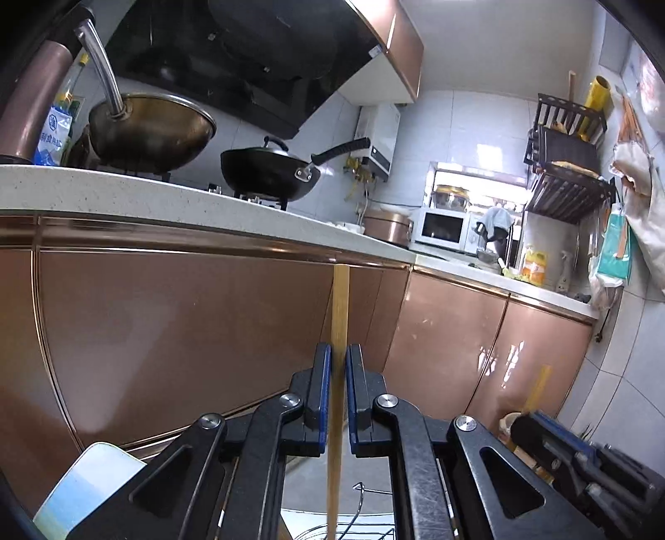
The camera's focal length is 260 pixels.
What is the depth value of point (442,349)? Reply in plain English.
Its depth is about 1.021 m.
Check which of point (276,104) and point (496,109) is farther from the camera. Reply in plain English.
Farther: point (496,109)
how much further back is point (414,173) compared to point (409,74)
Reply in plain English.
Point (414,173) sits 0.666 m further back.
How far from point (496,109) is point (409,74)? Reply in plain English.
The distance is about 0.826 m.
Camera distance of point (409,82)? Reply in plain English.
Close to 0.963 m.
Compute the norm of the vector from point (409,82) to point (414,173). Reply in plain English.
Around 0.713 m.
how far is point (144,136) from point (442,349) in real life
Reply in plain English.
roughly 1.211 m
